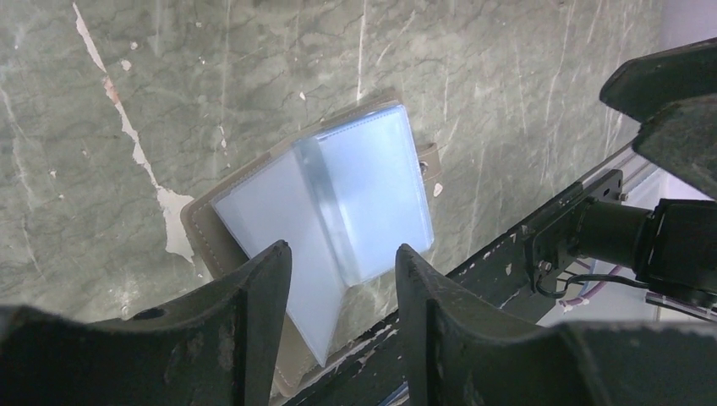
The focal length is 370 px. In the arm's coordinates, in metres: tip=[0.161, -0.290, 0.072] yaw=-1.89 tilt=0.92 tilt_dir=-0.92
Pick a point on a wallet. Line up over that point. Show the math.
Wallet: pixel (299, 182)
Spot straight below the gripper: (294, 228)
Gap right in the picture ≈ 0.006 m
Gap up in the picture ≈ 0.022 m
Picture right, in the arm's axes = (cos(yaw), sin(yaw)) = (cos(-1.89), sin(-1.89)) = (-0.314, -0.949)
Picture up, in the arm's axes = (-sin(yaw), cos(yaw)) = (0.949, -0.314)
Move = gap right · picture right + gap up · picture up = 0.006 · (-0.314, -0.949) + 0.022 · (0.949, -0.314) = (0.019, -0.013) m
Target = tip + move = (0.161, -0.290) + (0.019, -0.013) = (0.180, -0.303) m
Distance to move = √(0.019² + (-0.013)²) = 0.023 m
Lined up before moving (within 0.02 m)? 0.023 ≥ 0.02, so no
